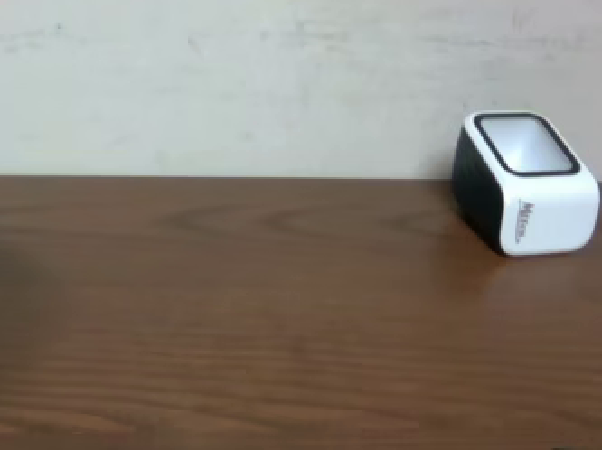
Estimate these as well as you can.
Measured across, the scanner comes to 12.1 cm.
